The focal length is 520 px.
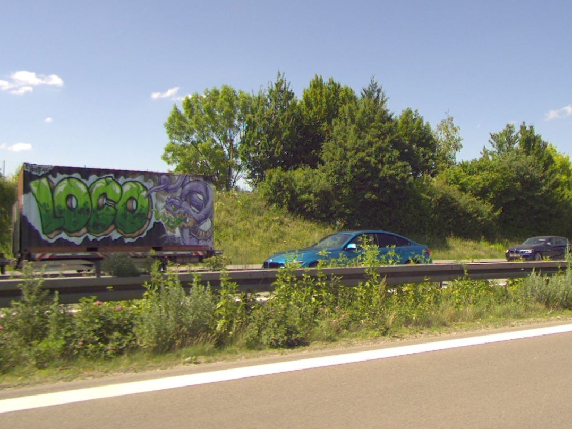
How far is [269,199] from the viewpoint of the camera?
36.8 metres

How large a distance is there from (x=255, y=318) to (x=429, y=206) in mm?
35426

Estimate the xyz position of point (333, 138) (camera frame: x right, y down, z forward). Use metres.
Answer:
(3.41, -5.18, 37.01)

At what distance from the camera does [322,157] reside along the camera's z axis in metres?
44.1

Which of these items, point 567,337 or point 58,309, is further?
point 567,337

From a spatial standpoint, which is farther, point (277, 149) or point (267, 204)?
point (277, 149)

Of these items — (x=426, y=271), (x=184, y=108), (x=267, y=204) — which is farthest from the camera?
(x=184, y=108)

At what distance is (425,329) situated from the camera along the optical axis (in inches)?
286

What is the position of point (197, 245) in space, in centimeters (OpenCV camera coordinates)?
(-308, 104, 1835)

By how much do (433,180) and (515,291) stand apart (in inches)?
1252

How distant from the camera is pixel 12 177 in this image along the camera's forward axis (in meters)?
15.4

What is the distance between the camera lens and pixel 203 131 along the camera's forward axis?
142 ft

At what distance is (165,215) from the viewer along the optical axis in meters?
17.8

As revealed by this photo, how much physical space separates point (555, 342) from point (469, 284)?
363 cm

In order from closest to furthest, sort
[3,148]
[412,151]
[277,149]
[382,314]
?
1. [382,314]
2. [3,148]
3. [277,149]
4. [412,151]

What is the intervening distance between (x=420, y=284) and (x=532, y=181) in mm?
41475

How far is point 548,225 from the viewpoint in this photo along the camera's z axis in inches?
1843

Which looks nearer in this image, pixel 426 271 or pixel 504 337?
pixel 504 337

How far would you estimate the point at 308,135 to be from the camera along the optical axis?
4845 centimetres

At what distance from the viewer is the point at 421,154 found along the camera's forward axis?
153 feet

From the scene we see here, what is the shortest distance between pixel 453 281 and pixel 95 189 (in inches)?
457

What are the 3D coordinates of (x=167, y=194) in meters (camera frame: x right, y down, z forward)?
(-4.05, -0.64, 17.86)

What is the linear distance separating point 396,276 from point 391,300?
0.71 meters
